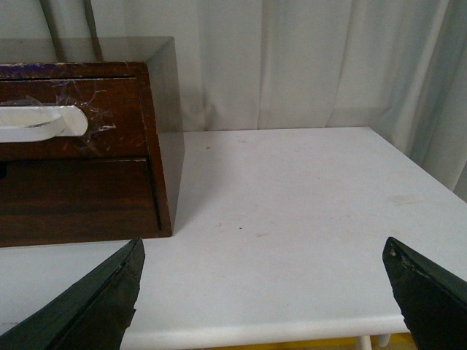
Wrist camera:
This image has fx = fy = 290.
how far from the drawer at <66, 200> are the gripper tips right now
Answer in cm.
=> Close to 30 centimetres.
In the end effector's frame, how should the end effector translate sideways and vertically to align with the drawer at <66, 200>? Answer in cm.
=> You'd move 20 centimetres left and 12 centimetres down.
